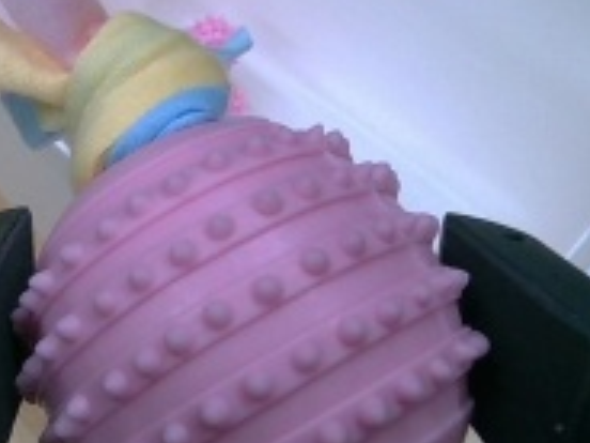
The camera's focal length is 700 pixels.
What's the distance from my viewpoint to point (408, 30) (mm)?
328 millimetres
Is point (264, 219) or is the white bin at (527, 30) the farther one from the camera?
the white bin at (527, 30)
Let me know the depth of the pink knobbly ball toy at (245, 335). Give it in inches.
2.8 inches
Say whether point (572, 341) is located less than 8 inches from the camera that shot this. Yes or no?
yes
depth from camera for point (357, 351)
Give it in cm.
7.3 centimetres
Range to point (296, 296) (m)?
0.073 metres
